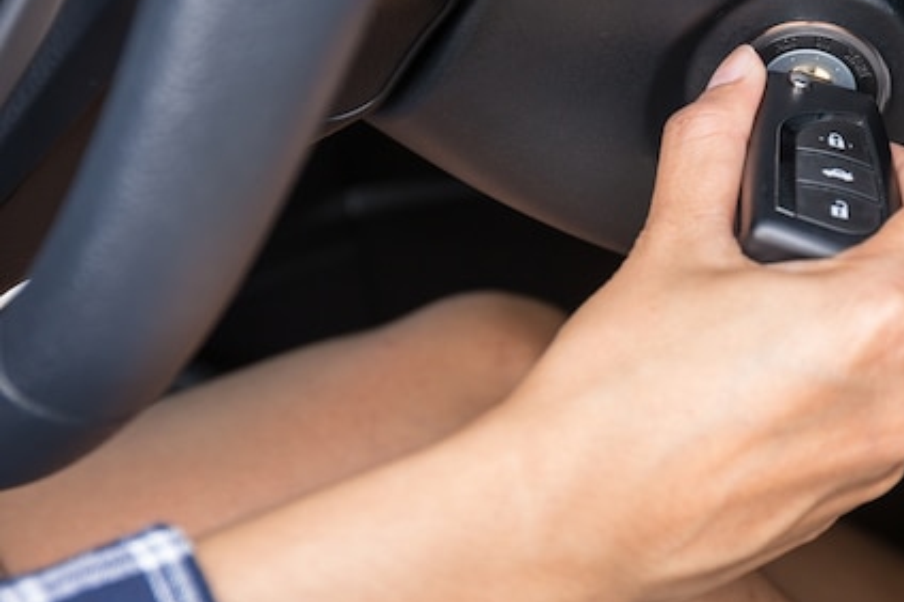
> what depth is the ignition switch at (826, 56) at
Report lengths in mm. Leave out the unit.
718
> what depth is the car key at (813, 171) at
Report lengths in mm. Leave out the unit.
650
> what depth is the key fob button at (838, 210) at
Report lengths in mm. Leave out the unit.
639
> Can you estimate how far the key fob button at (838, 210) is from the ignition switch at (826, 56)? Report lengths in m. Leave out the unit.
0.089
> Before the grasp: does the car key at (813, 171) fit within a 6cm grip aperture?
Yes
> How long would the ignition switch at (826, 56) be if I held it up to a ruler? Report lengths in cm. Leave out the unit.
3.8
